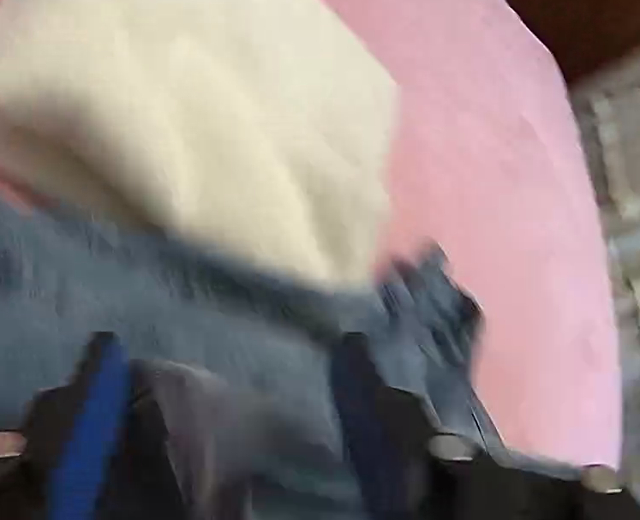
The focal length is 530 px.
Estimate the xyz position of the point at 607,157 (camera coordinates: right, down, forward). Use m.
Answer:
(1.064, -0.341, 1.705)

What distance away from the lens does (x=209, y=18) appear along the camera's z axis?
0.299 meters

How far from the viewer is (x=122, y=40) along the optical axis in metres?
0.238

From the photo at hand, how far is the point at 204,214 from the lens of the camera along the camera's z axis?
0.268m

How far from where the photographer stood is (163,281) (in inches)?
10.28

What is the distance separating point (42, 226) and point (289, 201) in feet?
0.454

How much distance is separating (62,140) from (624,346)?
149.1cm

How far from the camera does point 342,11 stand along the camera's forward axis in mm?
589

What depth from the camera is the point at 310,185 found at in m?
0.320

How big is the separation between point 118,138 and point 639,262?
161.9 centimetres

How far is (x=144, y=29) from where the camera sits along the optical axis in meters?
0.252

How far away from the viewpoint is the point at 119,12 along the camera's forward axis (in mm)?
237

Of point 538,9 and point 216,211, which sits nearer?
point 216,211

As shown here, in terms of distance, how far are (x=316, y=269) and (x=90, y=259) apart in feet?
0.429

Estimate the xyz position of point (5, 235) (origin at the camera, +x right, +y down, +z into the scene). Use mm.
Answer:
(-147, -10, 218)

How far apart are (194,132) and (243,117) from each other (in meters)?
0.040

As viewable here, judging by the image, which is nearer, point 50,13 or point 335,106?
point 50,13

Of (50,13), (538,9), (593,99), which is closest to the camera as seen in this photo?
(50,13)

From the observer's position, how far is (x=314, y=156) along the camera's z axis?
32.6cm

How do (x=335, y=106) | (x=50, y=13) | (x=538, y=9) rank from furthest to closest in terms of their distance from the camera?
(x=538, y=9) → (x=335, y=106) → (x=50, y=13)

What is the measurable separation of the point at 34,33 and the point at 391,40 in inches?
22.40

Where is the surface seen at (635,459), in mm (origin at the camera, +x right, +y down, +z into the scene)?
(853, 531, 1148)

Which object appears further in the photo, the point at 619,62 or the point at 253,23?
the point at 619,62
